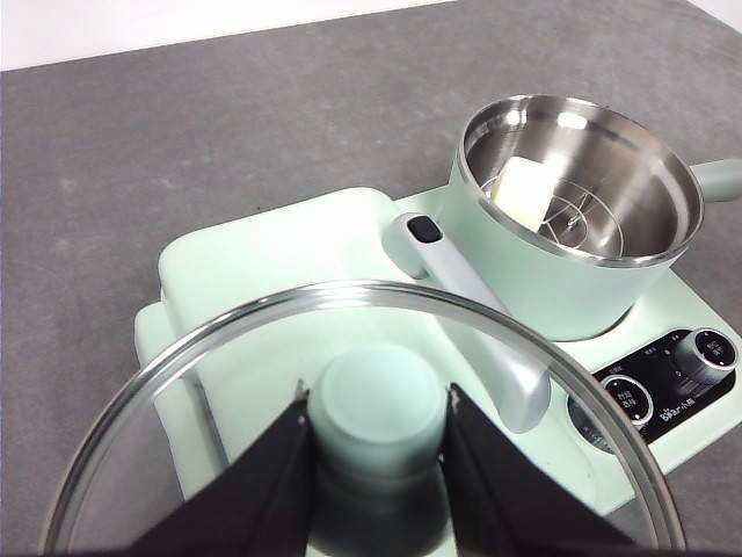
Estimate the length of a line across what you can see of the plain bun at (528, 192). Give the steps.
Actual span ≈ 3.9 cm
Edge pixels: (498, 177), (550, 203)
Apparent span = √((550 − 498)² + (203 − 177)²) = 58 px
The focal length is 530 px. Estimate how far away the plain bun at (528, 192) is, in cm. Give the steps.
Depth = focal length × actual span / apparent span = 530 × 3.9 / 58 = 35.6 cm
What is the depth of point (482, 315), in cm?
18.9
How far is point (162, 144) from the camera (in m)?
0.512
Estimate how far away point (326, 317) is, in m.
0.306
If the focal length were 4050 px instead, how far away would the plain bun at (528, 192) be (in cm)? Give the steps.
Depth = focal length × actual span / apparent span = 4050 × 3.9 / 58 = 272.3 cm
